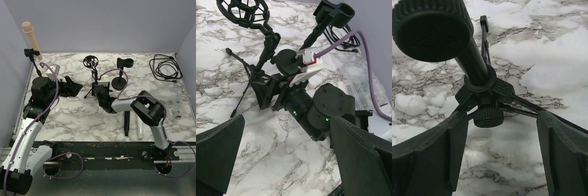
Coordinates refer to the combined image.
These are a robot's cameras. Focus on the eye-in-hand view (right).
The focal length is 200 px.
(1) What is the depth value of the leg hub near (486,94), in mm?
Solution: Around 136 millimeters.
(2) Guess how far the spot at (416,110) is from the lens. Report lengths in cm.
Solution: I'd estimate 21.8 centimeters.
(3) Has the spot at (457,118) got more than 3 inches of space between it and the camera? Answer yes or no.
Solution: Yes.
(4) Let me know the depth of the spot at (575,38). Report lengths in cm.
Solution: It's 21.1 centimeters away.
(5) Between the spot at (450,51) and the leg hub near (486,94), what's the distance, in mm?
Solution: I'd say 55 millimeters.
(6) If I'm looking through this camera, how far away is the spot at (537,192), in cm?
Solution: Somewhere near 16.7 centimeters.
